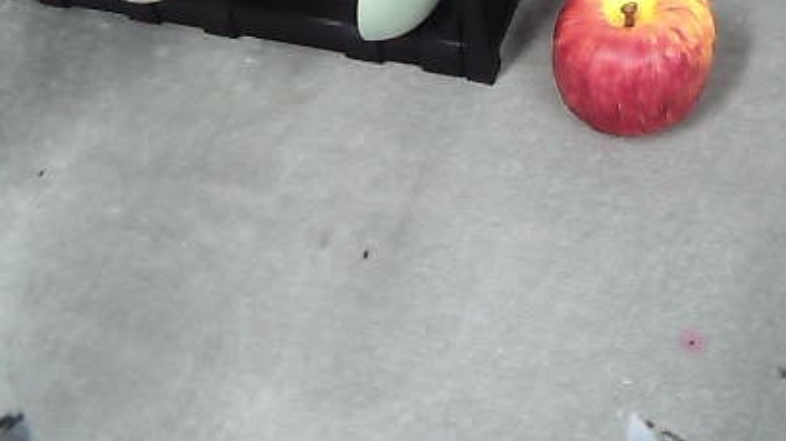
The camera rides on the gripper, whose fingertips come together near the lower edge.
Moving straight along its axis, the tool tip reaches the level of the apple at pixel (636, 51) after 27.0 cm.
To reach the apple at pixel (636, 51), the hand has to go right.
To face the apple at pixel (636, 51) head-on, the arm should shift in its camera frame up.
